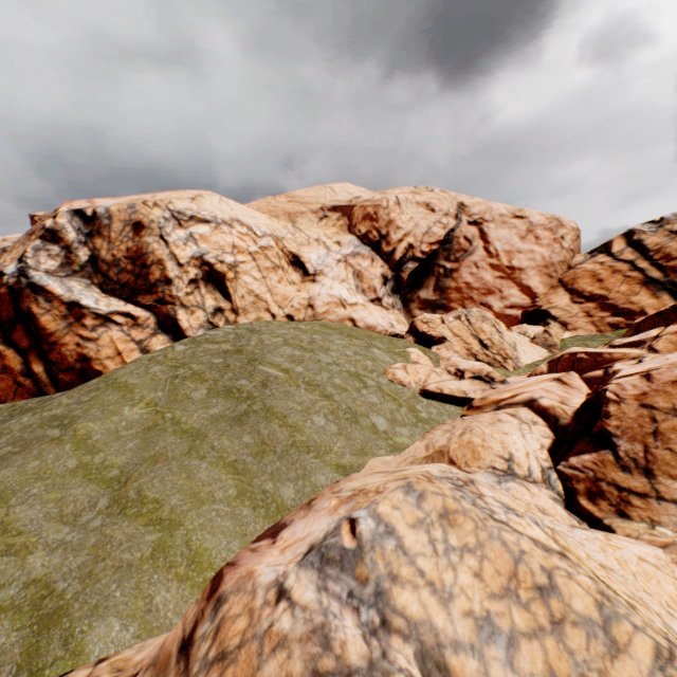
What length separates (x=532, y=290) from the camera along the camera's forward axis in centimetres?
3869

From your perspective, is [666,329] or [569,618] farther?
[666,329]

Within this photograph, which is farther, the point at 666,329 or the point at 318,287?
the point at 318,287

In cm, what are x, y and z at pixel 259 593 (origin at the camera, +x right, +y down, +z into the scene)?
(-83, 269, 356)

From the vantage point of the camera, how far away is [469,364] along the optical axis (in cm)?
2273

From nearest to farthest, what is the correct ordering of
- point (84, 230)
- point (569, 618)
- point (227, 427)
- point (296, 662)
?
point (296, 662), point (569, 618), point (227, 427), point (84, 230)

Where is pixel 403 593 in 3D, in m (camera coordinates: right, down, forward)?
(0.71, 2.81, 3.72)

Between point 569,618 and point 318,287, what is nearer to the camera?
point 569,618

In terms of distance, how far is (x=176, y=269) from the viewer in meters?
25.2

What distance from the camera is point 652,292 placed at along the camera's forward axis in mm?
31250

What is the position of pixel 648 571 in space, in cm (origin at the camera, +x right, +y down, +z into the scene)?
(687, 516, 749)

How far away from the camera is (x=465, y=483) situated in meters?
5.64

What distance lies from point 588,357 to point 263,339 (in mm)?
19570

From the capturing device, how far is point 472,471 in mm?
11602

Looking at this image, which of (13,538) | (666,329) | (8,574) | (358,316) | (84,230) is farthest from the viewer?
(358,316)

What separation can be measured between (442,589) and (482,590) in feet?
1.52

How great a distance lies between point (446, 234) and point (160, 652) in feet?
138

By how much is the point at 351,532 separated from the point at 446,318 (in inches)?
1072

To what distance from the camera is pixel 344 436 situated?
50.7 feet

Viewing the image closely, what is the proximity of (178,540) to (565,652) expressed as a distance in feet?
33.5

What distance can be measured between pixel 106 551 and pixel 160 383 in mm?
10504

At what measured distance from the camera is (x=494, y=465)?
37.8 feet

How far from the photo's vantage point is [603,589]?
13.3 ft
